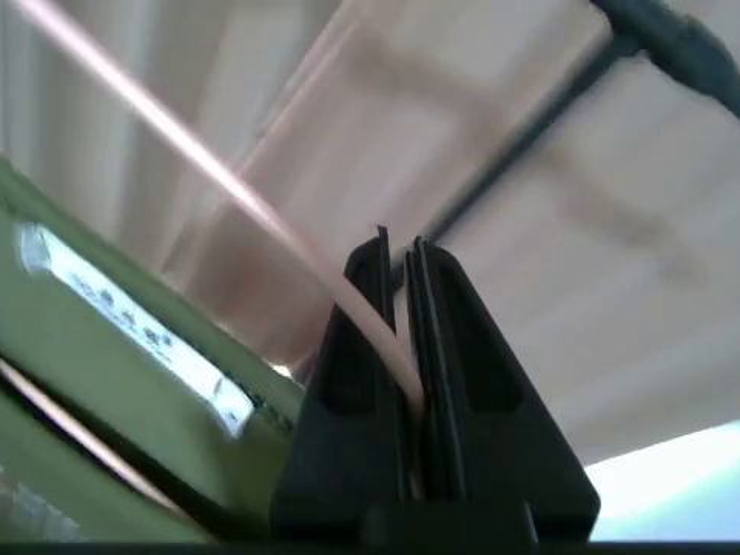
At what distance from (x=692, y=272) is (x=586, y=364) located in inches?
10.65

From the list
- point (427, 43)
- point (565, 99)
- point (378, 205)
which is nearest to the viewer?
point (565, 99)

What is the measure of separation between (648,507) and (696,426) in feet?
0.595

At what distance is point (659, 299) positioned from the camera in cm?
75.8

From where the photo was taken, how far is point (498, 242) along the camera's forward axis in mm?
744

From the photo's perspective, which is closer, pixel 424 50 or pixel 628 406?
pixel 424 50

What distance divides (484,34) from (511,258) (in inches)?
13.46

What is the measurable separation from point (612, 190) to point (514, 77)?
0.689 feet

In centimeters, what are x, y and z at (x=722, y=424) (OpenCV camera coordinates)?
(63.5, 26.5, 88.9)

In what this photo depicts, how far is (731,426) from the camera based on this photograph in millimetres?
854

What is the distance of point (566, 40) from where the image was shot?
519 millimetres

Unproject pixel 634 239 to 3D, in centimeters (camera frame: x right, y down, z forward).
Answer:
(37.2, -5.3, 69.8)

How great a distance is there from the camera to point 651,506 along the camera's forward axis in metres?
0.927

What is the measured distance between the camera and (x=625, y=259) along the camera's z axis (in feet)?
2.388

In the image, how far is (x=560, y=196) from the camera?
0.667 m

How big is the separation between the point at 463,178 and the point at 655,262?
0.312 metres

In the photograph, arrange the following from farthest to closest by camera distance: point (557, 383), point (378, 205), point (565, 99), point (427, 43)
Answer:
point (557, 383)
point (378, 205)
point (427, 43)
point (565, 99)

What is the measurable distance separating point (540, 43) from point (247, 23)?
12.98 inches

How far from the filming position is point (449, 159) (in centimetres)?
65.6

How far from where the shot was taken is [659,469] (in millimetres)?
932

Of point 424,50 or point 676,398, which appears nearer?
point 424,50

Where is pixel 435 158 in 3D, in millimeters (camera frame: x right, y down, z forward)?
(87, -158, 658)
